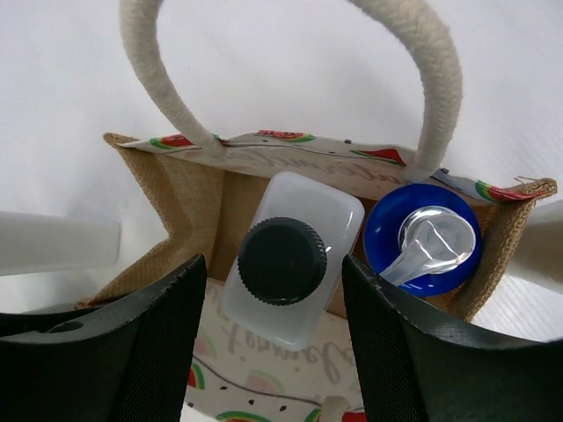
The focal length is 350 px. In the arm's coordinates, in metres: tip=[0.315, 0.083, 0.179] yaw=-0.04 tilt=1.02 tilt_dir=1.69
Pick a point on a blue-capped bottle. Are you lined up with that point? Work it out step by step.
Blue-capped bottle: at (391, 234)
Going straight down, the gripper lands at: (272, 260)
Error right in the picture ≈ 0.053 m
Error up in the picture ≈ 0.013 m
Picture right, in the arm's axes = (cos(yaw), sin(yaw)) = (cos(-0.04), sin(-0.04)) = (0.999, -0.040)
Picture up, in the arm's axes = (-sin(yaw), cos(yaw)) = (0.040, 0.999)
Move = error right · picture right + error up · picture up = 0.053 · (0.999, -0.040) + 0.013 · (0.040, 0.999) = (0.053, 0.011) m
Target = tip + move = (0.315, 0.083) + (0.053, 0.011) = (0.368, 0.094) m
Distance to move = √(0.053² + 0.011²) = 0.054 m
Lined up (within 0.02 m)? 0.054 ≥ 0.02, so no
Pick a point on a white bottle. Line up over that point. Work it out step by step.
White bottle: at (303, 211)
Going straight down, the gripper lands at: (272, 260)
Error right in the picture ≈ 0.012 m
Error up in the picture ≈ 0.023 m
Picture right, in the arm's axes = (cos(yaw), sin(yaw)) = (cos(-0.04), sin(-0.04)) = (0.999, -0.040)
Picture up, in the arm's axes = (-sin(yaw), cos(yaw)) = (0.040, 0.999)
Move = error right · picture right + error up · picture up = 0.012 · (0.999, -0.040) + 0.023 · (0.040, 0.999) = (0.013, 0.022) m
Target = tip + move = (0.315, 0.083) + (0.013, 0.022) = (0.328, 0.105) m
Distance to move = √(0.013² + 0.022²) = 0.026 m
Already lined up (within 0.02 m)? 0.026 ≥ 0.02, so no
